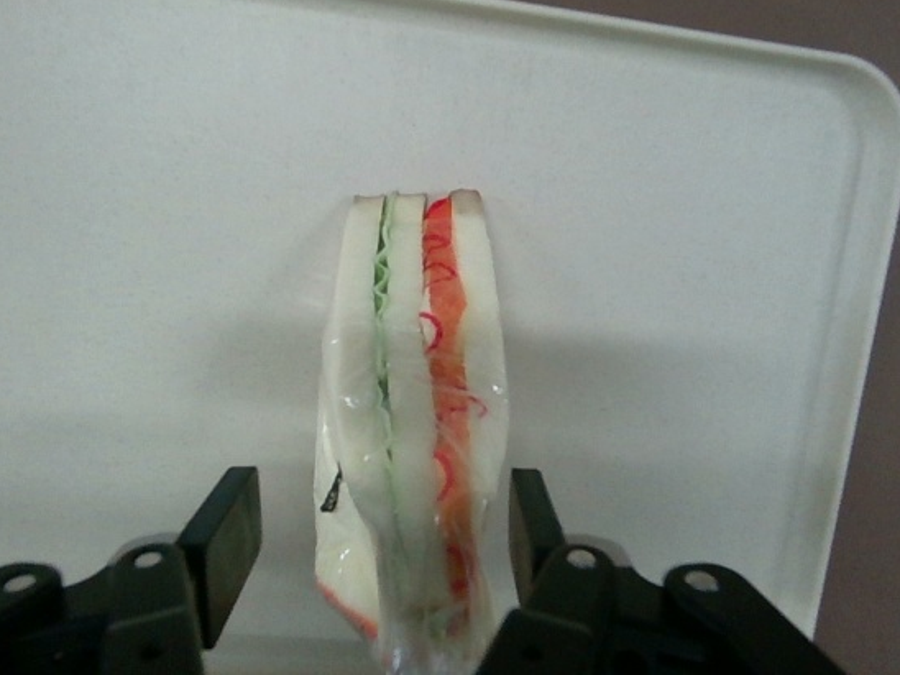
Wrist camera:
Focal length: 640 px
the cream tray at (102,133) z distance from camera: 22 cm.
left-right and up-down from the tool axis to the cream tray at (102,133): Left 10 cm, then up 10 cm.
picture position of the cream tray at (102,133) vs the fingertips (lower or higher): Higher.
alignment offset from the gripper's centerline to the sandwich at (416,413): Right 1 cm, then up 2 cm.
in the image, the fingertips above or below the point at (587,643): Above.
